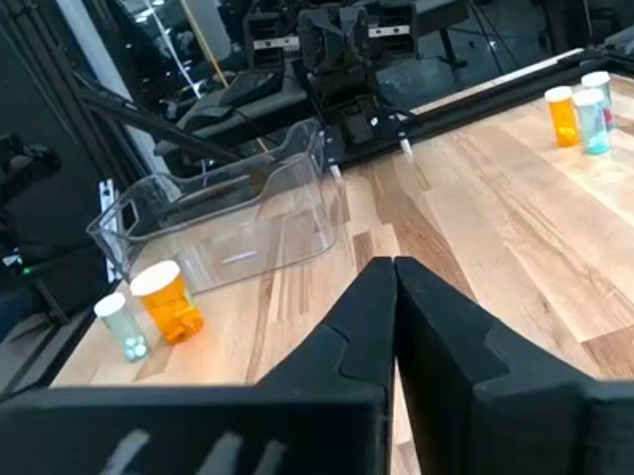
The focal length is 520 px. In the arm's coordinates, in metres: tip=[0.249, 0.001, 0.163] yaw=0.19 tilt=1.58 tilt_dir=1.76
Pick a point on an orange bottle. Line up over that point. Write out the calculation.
Orange bottle: at (160, 282)
Spot straight below the gripper: below the picture
Offset right in the picture: about -0.228 m
Offset up in the picture: about 0.301 m
Picture right, in the arm's axes = (cos(yaw), sin(yaw)) = (cos(0.19), sin(0.19)) = (0.982, 0.189)
Picture up, in the arm's axes = (-sin(yaw), cos(yaw)) = (-0.189, 0.982)
Move = offset right * picture right + offset up * picture up = -0.228 * (0.982, 0.189) + 0.301 * (-0.189, 0.982) = (-0.281, 0.252) m
New position = tip + move = (0.249, 0.001) + (-0.281, 0.252) = (-0.032, 0.253) m
Length of the move = sqrt((-0.281)^2 + 0.252^2) = 0.377 m
Lined up before the move (within 0.02 m)? 0.377 >= 0.02, so no
